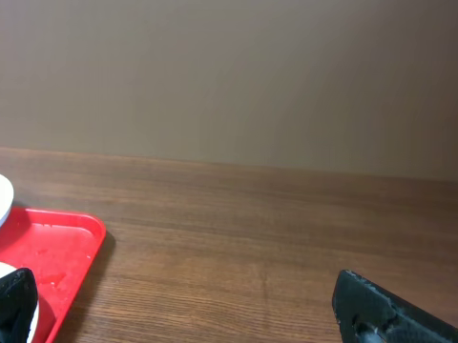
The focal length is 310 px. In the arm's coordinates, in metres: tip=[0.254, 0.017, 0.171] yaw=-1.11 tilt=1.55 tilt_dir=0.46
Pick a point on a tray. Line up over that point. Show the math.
Tray: at (59, 249)
Where the gripper would land: below the picture
Error right in the picture ≈ -0.145 m
Error up in the picture ≈ 0.221 m
Picture right, in the arm's axes = (cos(yaw), sin(yaw)) = (cos(-1.11), sin(-1.11)) = (0.445, -0.896)
Picture up, in the arm's axes = (-sin(yaw), cos(yaw)) = (0.896, 0.445)
Move = error right × picture right + error up × picture up = -0.145 × (0.445, -0.896) + 0.221 × (0.896, 0.445) = (0.133, 0.228) m
Target = tip + move = (0.254, 0.017) + (0.133, 0.228) = (0.387, 0.245) m
Length of the move = √(0.133² + 0.228²) = 0.264 m
Lined up before moving (within 0.02 m)? 0.264 ≥ 0.02, so no
